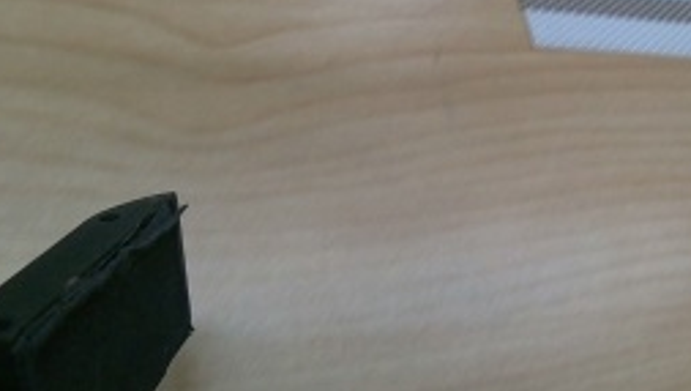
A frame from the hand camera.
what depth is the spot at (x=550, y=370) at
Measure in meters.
0.122 meters.
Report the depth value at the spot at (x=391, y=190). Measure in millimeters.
137 millimeters.
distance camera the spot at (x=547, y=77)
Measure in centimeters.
16.1 centimeters.
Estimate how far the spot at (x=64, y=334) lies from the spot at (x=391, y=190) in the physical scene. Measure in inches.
3.3 inches.
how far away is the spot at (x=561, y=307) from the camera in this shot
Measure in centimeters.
12.9 centimeters.
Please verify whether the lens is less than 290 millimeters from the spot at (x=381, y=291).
Yep.
